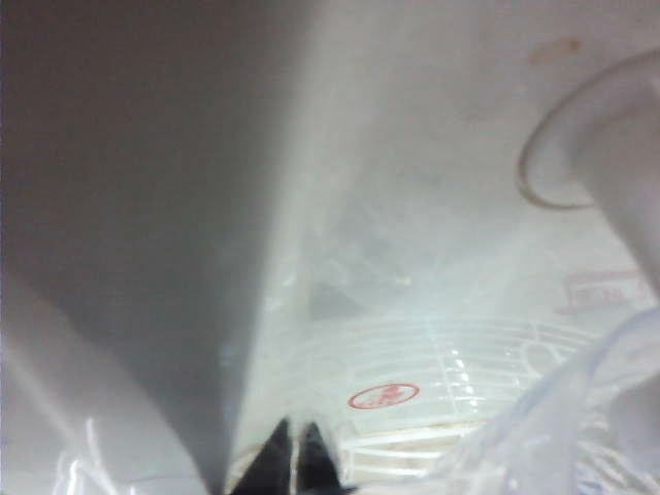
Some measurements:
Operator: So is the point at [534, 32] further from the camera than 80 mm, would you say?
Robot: yes
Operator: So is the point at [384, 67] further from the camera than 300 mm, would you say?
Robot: no
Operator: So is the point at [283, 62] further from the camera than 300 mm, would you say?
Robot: no
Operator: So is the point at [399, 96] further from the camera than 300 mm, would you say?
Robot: no
